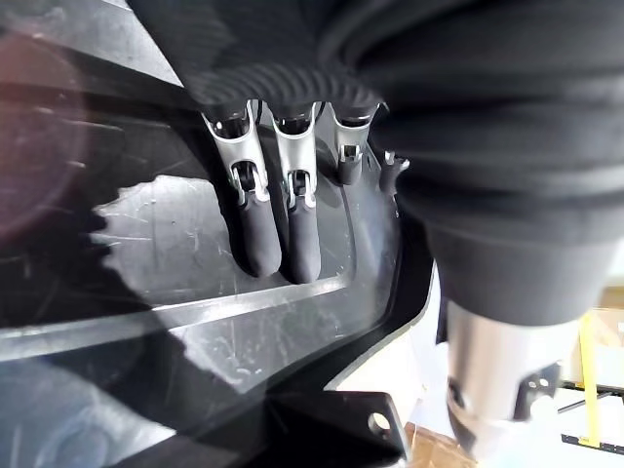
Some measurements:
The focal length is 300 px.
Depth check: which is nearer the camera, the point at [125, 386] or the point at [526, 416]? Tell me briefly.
The point at [526, 416] sits closer.
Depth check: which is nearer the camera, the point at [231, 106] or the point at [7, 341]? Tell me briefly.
The point at [7, 341] sits closer.
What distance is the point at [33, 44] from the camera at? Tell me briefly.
Estimated at 78 mm.
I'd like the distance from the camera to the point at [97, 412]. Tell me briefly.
Estimated at 82 mm.
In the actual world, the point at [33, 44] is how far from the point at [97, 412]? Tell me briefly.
roughly 99 mm
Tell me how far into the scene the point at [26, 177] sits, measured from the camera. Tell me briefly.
Around 76 mm.
